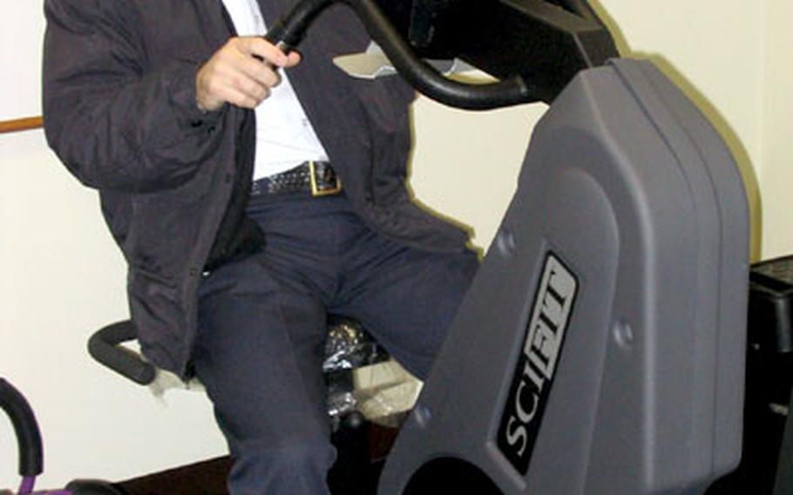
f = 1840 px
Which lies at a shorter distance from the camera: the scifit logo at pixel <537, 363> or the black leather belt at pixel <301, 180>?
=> The scifit logo
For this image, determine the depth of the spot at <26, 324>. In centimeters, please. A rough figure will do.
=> 409 centimeters
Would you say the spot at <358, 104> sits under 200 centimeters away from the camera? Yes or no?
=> No
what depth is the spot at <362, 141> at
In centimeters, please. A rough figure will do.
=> 338 centimeters
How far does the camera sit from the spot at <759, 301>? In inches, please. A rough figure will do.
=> 136 inches
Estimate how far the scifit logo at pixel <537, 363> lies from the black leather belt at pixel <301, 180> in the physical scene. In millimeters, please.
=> 860 millimeters
